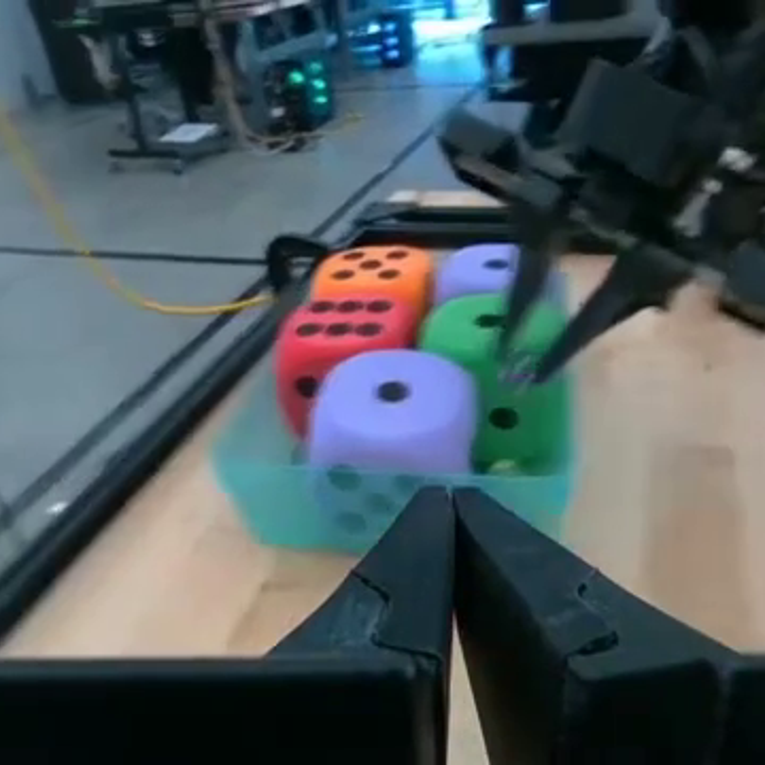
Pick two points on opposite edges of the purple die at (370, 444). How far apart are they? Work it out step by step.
True span ≈ 7.9 cm
Opposite edges: (309, 444), (470, 444)
Apparent span = 470 − 309 = 161 px
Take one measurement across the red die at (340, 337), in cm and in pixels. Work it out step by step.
True span ≈ 9.3 cm
Opposite edges: (276, 392), (388, 297)
Apparent span = √((388 − 276)² + (392 − 297)²) = 147 px
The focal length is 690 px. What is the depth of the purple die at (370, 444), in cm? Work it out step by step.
Depth = focal length × true span / apparent span = 690 × 7.9 / 161 = 33.9 cm
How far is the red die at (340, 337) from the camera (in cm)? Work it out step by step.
Depth = focal length × true span / apparent span = 690 × 9.3 / 147 = 43.7 cm
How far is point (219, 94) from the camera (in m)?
4.579
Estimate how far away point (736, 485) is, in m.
0.380
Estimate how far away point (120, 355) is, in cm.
228.3
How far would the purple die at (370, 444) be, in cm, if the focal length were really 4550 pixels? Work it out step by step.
Depth = focal length × true span / apparent span = 4550 × 7.9 / 161 = 223.3 cm
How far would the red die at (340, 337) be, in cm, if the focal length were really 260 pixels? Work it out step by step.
Depth = focal length × true span / apparent span = 260 × 9.3 / 147 = 16.4 cm
